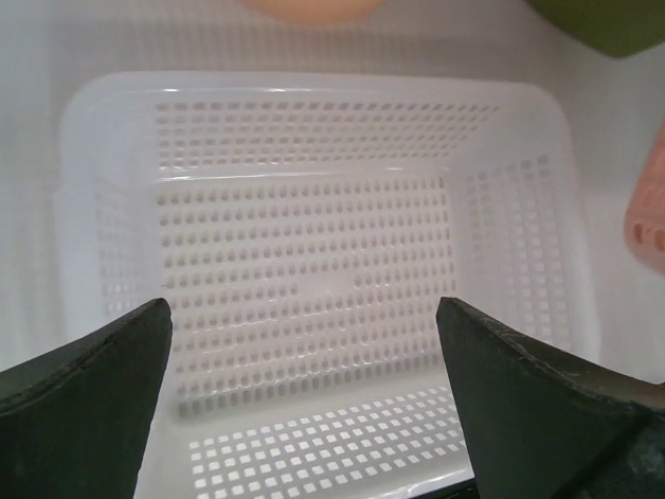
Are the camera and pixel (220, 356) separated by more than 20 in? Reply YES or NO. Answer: NO.
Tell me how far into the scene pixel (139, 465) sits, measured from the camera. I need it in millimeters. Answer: About 117 mm.
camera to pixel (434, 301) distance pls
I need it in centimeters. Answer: About 42.2 cm.
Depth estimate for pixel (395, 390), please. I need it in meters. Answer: About 0.399 m.
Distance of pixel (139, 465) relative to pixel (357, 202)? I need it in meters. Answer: About 0.307 m.
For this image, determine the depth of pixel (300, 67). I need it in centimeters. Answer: About 38.7 cm.
